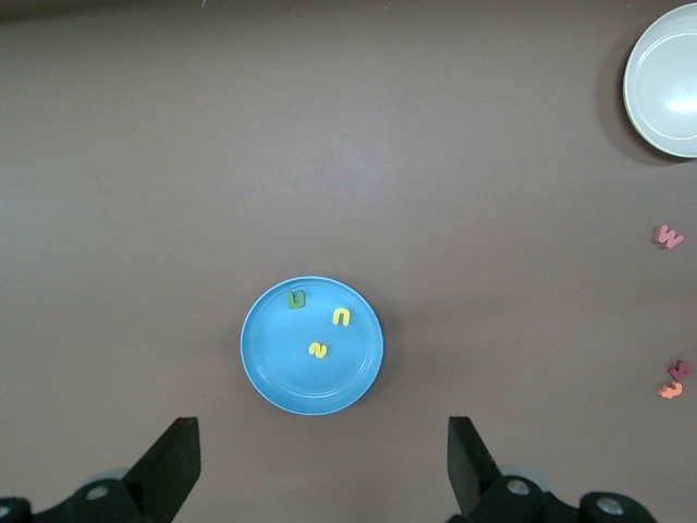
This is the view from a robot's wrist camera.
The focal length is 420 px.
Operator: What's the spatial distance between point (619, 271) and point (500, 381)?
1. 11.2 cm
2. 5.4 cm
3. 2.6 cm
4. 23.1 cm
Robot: 4
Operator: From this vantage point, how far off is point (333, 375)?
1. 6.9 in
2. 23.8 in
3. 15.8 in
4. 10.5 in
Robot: 2
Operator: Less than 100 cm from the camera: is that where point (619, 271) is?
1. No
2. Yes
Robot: 2
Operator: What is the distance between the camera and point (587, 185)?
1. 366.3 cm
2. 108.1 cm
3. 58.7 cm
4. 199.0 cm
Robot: 3
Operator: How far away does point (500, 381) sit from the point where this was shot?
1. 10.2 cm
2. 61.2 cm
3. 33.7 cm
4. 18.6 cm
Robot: 2
